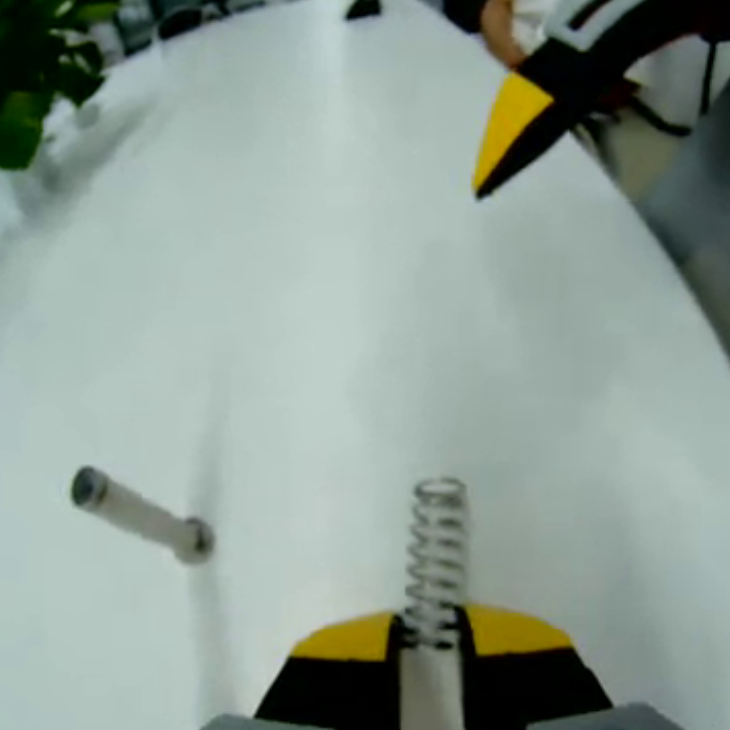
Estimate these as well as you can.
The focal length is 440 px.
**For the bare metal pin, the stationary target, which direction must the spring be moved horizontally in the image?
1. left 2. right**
1.

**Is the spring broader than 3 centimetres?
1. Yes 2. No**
2.

